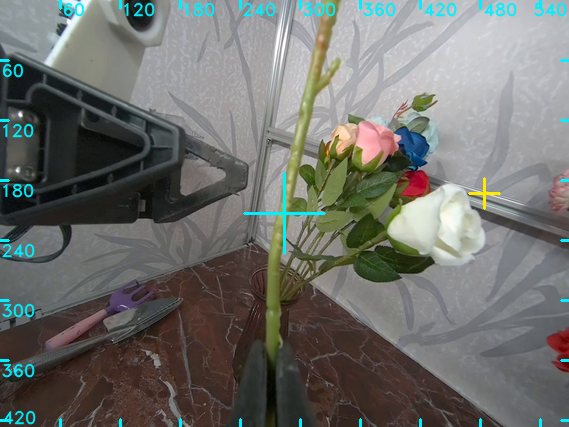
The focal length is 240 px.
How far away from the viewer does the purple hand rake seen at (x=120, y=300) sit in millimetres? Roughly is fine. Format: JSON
{"estimate_mm": 520}
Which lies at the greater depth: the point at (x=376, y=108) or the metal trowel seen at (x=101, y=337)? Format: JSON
{"estimate": "point at (x=376, y=108)"}
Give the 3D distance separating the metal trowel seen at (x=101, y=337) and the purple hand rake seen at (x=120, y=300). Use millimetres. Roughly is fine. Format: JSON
{"estimate_mm": 88}
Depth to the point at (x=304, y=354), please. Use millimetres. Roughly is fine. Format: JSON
{"estimate_mm": 542}
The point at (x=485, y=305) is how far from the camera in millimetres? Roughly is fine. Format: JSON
{"estimate_mm": 534}
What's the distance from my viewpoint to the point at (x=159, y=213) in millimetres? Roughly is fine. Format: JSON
{"estimate_mm": 165}
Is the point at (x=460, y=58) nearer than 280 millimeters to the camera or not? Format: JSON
{"estimate": false}
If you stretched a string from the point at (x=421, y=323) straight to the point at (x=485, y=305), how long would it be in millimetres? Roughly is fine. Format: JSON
{"estimate_mm": 138}
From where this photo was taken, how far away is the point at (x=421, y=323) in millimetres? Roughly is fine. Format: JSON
{"estimate_mm": 616}
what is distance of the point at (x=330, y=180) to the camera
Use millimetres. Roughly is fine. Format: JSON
{"estimate_mm": 369}
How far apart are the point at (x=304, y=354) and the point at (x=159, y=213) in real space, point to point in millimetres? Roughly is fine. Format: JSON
{"estimate_mm": 497}
